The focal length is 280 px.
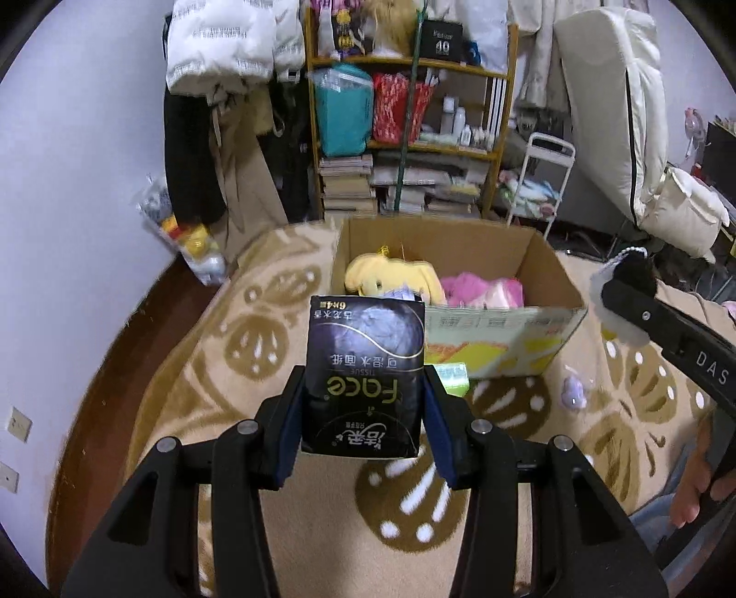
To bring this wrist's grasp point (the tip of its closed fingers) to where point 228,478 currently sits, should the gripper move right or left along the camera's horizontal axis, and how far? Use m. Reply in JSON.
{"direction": "left", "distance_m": 0.032}

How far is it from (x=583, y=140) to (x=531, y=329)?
41.41 inches

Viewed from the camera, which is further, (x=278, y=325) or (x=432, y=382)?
(x=278, y=325)

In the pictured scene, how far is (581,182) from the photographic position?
1.057 metres

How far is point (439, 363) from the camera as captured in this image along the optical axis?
0.847 ft

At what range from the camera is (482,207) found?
106.2cm

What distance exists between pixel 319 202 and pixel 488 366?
0.964m

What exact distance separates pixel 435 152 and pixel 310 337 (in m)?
1.048

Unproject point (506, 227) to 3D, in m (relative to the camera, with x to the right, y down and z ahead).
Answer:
(0.173, -0.088, 0.308)

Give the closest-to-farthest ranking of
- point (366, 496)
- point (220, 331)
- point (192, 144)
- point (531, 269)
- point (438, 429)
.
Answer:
point (438, 429) < point (366, 496) < point (531, 269) < point (220, 331) < point (192, 144)

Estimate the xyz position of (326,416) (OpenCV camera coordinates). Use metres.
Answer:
(-0.014, 0.043, 0.098)

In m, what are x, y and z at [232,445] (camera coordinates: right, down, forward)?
(-0.036, 0.040, 0.064)

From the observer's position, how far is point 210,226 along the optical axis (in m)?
0.878

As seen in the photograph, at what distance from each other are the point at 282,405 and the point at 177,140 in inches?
36.17

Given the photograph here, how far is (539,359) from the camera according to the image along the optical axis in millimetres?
257

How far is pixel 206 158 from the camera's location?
70.8 centimetres

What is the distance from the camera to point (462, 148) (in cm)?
88.2

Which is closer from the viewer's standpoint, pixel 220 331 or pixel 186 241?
pixel 220 331

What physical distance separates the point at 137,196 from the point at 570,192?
1920mm

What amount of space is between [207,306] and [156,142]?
67.9 cm

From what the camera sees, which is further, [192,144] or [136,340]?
[136,340]

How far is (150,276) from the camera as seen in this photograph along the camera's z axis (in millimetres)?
892

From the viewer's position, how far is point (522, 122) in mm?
760

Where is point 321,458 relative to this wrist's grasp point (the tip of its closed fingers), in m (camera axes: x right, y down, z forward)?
(-0.040, 0.114, 0.104)

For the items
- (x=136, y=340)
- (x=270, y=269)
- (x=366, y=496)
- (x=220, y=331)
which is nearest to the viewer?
(x=366, y=496)

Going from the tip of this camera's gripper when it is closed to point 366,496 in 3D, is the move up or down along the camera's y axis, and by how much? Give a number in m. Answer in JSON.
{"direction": "down", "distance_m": 0.140}

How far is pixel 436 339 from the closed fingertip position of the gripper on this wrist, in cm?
11.8
